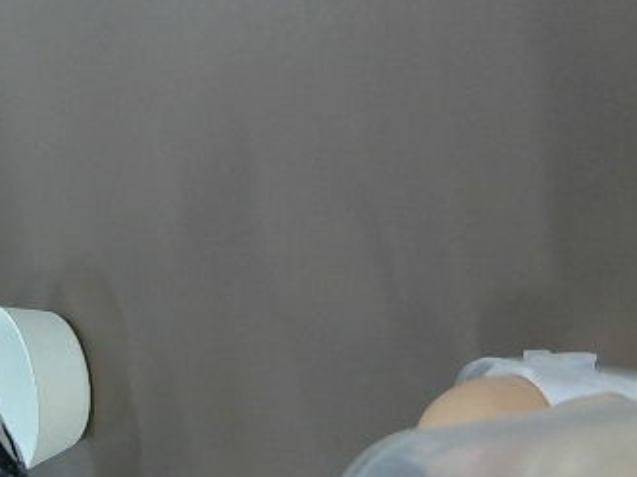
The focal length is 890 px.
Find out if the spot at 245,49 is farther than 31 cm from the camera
Yes.

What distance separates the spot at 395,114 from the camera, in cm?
Around 37.0 cm.

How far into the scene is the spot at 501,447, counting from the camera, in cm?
Around 20.9 cm.

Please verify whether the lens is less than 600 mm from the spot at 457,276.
Yes.

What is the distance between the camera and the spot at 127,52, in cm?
Around 52.6 cm.

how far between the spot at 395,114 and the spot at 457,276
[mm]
Around 71 mm.

